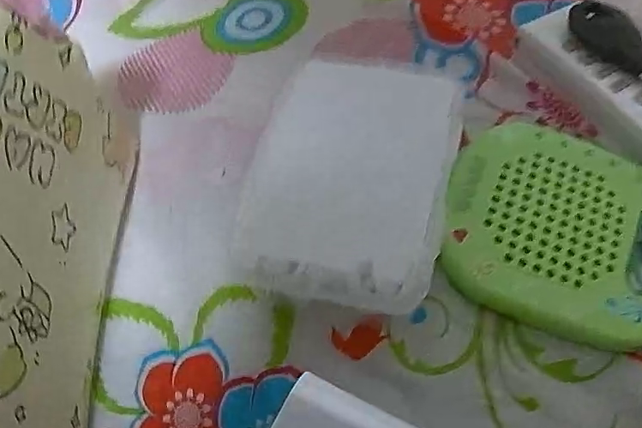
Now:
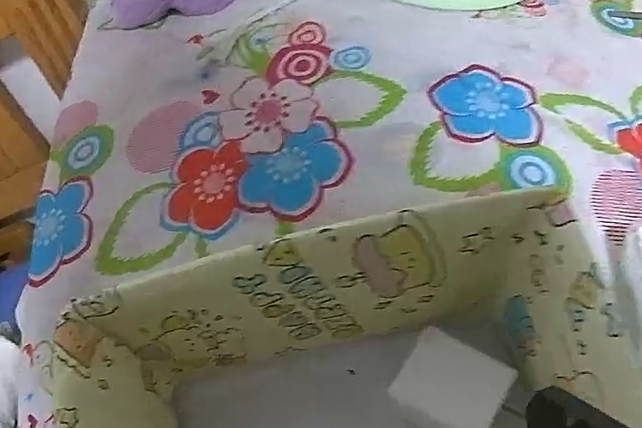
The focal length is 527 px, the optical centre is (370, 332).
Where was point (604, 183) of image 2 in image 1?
[352, 31]
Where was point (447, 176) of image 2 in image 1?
[150, 23]
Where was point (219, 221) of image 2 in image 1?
out of view
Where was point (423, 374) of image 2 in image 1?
out of view
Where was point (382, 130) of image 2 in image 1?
out of view
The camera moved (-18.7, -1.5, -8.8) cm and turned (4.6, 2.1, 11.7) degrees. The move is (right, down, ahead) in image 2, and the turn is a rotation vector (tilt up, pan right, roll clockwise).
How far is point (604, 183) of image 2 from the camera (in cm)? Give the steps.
Match in image 1: (352, 31)
Lens distortion: too large to triangulate
Depth by eye ~ 29.8 cm
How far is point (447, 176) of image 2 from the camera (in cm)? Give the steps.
Match in image 1: (150, 23)
Lens distortion: too large to triangulate
Depth by eye ~ 30.3 cm
